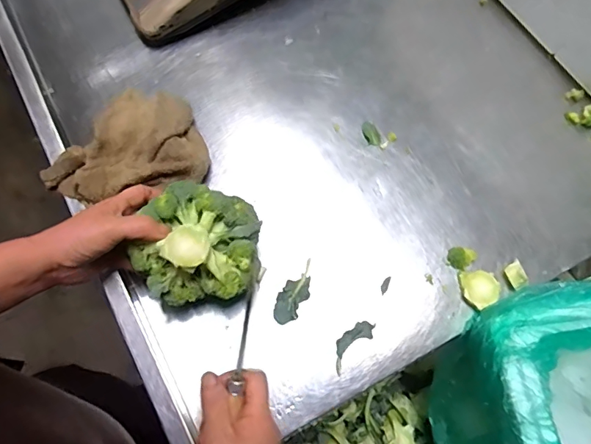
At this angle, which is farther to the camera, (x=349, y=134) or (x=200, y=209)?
(x=349, y=134)

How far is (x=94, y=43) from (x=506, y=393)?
0.637 metres

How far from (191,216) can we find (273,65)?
264mm

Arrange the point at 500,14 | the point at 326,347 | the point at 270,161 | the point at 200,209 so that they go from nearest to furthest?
the point at 200,209
the point at 326,347
the point at 270,161
the point at 500,14

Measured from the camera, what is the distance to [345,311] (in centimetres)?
50.7

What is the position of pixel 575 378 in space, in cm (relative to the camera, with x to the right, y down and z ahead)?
(31.9, 17.8, 52.1)

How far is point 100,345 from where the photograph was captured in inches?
49.10

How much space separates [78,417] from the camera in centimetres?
29.4

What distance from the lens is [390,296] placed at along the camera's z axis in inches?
20.19

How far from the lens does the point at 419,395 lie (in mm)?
704

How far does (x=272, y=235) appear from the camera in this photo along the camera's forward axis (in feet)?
1.762

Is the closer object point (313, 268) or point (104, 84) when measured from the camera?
point (313, 268)

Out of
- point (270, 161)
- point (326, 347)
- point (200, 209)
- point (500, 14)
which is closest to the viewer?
point (200, 209)

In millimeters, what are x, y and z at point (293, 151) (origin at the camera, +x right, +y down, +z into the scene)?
(-3, -86, 564)

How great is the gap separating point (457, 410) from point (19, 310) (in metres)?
1.147

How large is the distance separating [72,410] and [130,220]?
17.6cm

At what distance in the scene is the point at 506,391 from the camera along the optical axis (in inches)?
17.39

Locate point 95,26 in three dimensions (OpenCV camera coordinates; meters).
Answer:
(-0.266, -0.259, 0.606)

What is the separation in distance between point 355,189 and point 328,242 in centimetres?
7.4

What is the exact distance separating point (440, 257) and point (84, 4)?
1.875 ft

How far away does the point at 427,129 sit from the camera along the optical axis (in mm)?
576

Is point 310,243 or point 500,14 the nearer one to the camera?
point 310,243

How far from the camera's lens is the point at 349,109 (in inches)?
22.95
